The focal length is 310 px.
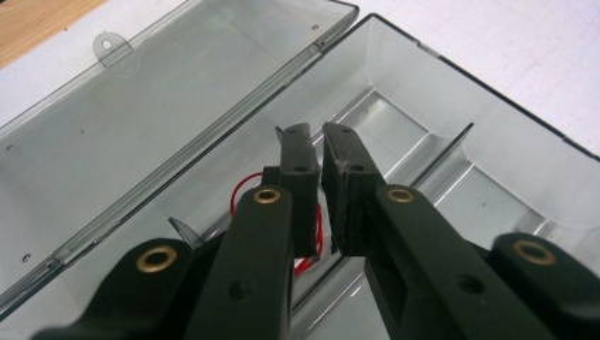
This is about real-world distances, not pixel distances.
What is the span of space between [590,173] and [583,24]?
0.338ft

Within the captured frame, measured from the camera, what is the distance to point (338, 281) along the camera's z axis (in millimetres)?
135

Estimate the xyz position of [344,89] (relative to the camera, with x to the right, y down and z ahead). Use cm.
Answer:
(2.5, -4.6, 17.5)

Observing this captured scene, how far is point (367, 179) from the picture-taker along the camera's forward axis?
8.4cm

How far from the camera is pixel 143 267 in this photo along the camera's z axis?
0.059 metres

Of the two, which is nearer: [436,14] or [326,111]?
[326,111]

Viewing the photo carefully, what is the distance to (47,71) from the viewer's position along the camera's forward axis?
19.7 cm

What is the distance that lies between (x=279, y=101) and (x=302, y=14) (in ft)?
0.255

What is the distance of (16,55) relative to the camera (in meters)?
0.204

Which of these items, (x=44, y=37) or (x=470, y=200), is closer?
(x=470, y=200)

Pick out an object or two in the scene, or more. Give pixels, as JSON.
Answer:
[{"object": "open clear plastic compartment box", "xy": [426, 135]}]

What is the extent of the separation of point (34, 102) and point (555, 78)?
0.310 meters

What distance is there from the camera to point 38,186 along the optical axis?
0.542ft

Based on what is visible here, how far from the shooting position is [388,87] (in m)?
0.175

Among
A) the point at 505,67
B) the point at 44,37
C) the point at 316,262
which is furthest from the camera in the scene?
the point at 44,37

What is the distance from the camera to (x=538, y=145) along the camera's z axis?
0.518 ft

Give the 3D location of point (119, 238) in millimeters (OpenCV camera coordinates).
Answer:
(-86, 33, 146)

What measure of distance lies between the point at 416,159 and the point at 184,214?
0.120 metres
